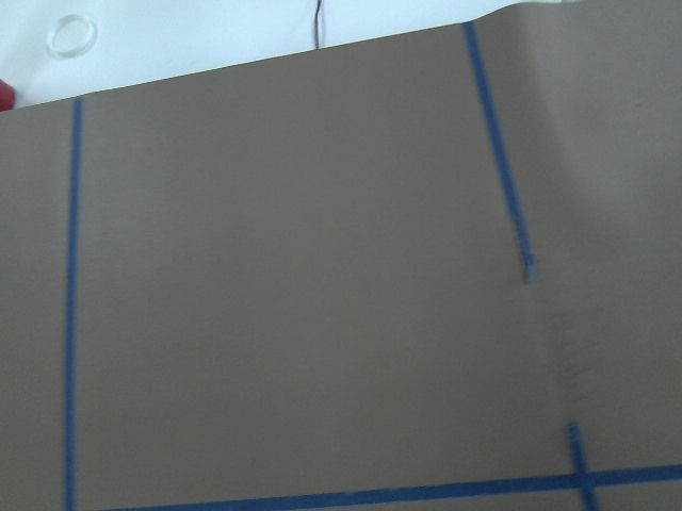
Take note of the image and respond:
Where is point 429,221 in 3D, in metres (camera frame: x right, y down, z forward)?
(0.074, -0.030, 0.414)

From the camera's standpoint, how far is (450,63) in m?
0.452

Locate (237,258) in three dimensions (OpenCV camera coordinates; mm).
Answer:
(-90, 0, 428)

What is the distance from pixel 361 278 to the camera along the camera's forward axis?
0.408 m

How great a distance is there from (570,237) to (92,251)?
413mm

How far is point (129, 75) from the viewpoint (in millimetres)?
565

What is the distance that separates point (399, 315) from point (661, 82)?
0.996ft

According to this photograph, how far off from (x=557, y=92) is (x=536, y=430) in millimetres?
284

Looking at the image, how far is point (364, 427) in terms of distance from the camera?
37.6cm

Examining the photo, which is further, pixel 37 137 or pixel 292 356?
pixel 37 137

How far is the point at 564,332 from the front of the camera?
37.7 centimetres

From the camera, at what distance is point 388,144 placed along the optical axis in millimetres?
438

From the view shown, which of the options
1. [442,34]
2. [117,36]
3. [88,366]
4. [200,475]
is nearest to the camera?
[200,475]

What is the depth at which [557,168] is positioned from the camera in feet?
1.352

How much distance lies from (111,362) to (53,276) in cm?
10.2

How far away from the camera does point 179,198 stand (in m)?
0.451

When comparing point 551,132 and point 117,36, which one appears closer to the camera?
point 551,132

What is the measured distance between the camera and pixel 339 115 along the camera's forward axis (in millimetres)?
453

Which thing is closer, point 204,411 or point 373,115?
point 204,411

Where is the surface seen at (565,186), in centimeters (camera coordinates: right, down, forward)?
(18.5, -5.8, 40.8)

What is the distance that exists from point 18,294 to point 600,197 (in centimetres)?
51.1

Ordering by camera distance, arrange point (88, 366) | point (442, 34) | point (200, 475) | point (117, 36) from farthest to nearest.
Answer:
point (117, 36) → point (442, 34) → point (88, 366) → point (200, 475)

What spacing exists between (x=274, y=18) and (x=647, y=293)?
466 millimetres
